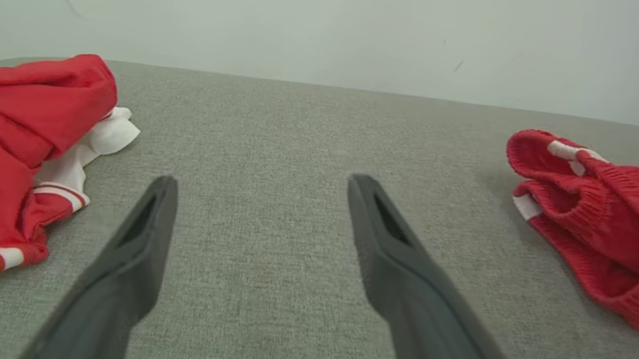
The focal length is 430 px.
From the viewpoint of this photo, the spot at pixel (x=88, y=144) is 26 centimeters away.
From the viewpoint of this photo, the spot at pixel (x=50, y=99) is 21 centimeters away.
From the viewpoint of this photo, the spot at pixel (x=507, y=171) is 34 centimeters away.
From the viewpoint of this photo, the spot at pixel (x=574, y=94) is 68 centimeters away.
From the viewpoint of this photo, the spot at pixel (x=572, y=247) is 27 centimeters away.
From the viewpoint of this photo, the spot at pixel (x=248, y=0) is 54 centimeters away.
